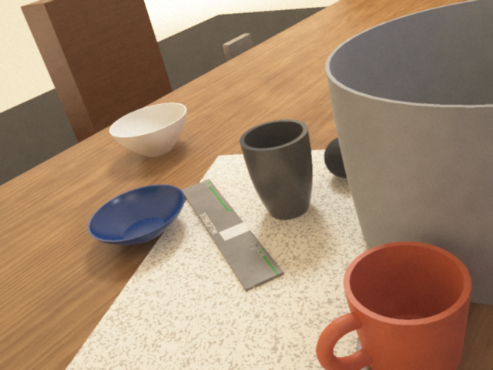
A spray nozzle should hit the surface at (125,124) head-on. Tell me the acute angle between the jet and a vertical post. 67 deg
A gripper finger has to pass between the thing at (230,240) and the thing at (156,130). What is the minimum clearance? 3.9 inches
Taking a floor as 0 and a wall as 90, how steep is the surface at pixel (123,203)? 45 deg
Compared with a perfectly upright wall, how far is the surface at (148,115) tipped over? 24 deg
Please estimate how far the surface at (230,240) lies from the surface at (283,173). 3.2 inches
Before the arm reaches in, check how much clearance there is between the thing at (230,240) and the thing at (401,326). 3.5 inches
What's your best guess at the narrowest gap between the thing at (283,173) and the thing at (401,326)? 5.3 inches
